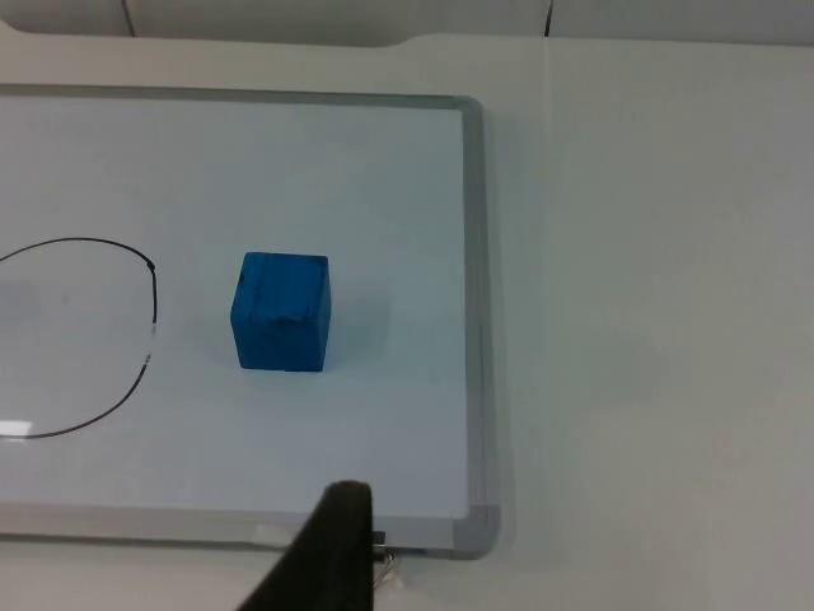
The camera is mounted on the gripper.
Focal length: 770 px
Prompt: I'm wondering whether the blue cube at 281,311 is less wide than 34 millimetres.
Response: no

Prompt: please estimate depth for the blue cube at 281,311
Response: about 427 millimetres

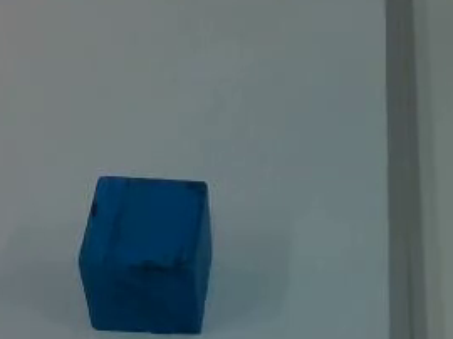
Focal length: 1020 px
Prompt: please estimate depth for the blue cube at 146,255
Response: about 425 millimetres

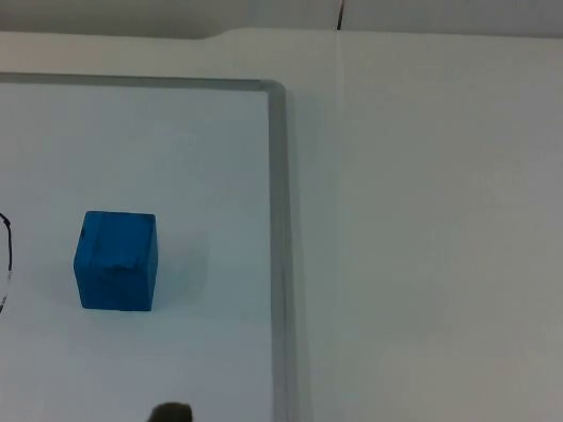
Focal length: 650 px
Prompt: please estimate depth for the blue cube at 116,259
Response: about 427 millimetres

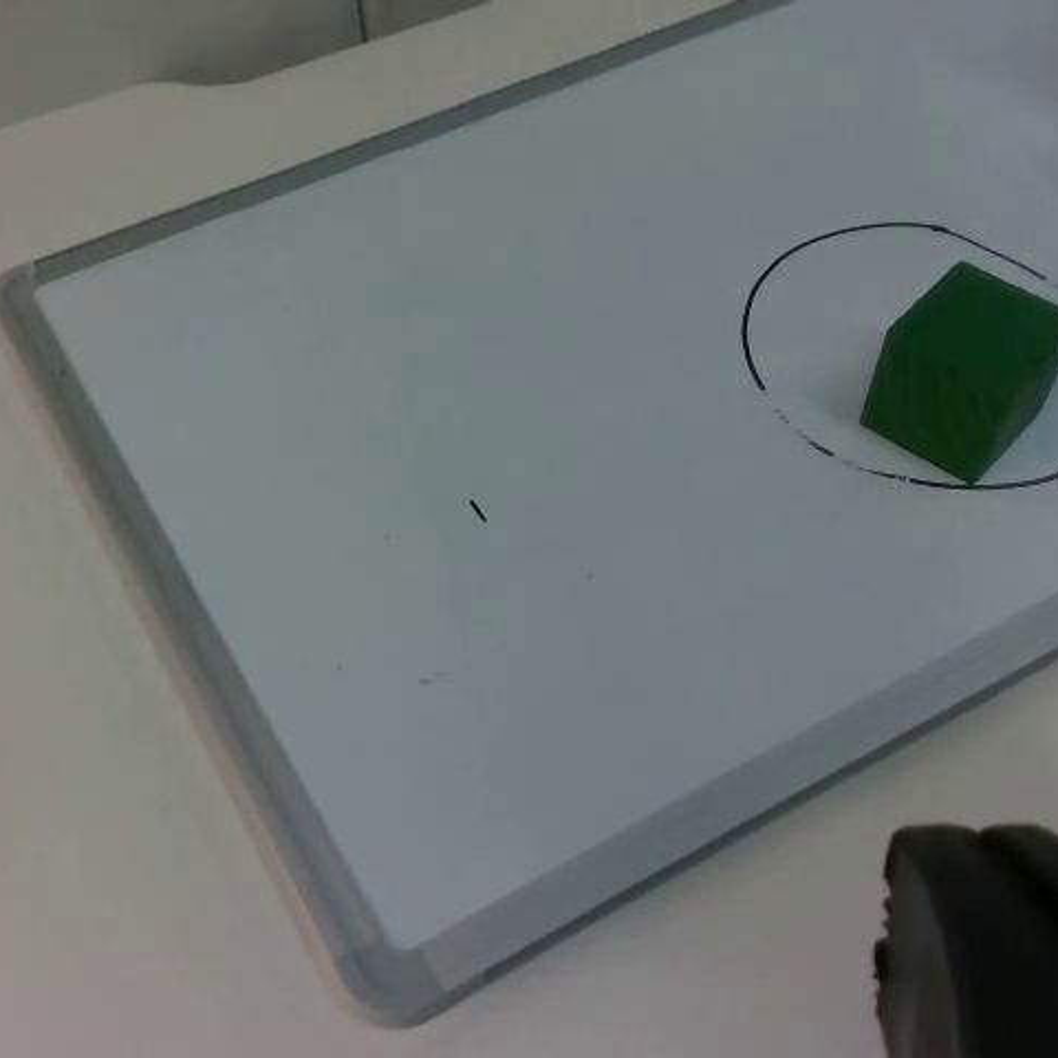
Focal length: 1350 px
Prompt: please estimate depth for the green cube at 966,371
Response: about 470 millimetres

